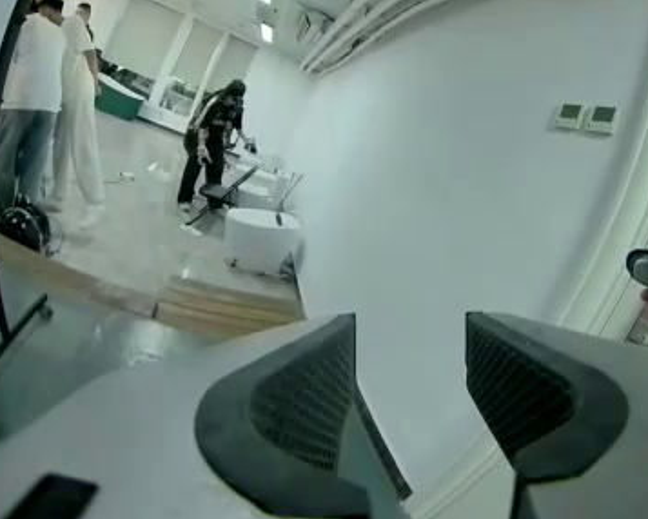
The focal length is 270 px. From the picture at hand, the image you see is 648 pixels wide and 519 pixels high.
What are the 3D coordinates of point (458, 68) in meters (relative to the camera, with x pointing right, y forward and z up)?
(0.638, 1.029, 0.956)

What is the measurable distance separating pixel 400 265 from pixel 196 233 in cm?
230.3

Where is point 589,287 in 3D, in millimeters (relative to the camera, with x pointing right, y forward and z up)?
(585, 453, -108)

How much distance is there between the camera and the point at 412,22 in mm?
1643

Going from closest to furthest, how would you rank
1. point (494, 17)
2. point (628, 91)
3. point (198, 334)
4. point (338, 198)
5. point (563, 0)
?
point (628, 91), point (563, 0), point (494, 17), point (198, 334), point (338, 198)

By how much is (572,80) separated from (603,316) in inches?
27.92

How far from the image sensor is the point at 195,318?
1.706 metres

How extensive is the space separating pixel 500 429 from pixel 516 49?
1.268m

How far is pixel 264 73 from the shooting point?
4338 millimetres

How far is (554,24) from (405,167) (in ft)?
3.195

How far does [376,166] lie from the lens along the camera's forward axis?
1654mm

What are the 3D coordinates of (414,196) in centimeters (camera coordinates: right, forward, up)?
(41.6, 120.5, 28.5)

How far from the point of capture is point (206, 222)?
120.11 inches

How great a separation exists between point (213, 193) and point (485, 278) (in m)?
2.775

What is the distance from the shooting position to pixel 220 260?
2.626 m

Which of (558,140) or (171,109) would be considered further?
(171,109)

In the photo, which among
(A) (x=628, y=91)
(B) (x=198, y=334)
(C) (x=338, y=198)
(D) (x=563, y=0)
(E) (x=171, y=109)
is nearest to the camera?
(A) (x=628, y=91)

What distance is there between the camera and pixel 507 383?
0.230ft

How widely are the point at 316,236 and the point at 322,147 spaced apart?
4.188ft

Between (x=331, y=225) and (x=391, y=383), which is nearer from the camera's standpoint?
(x=391, y=383)

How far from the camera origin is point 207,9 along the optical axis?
11.753ft

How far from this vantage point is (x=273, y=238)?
253.5 cm

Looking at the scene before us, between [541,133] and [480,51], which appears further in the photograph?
[480,51]
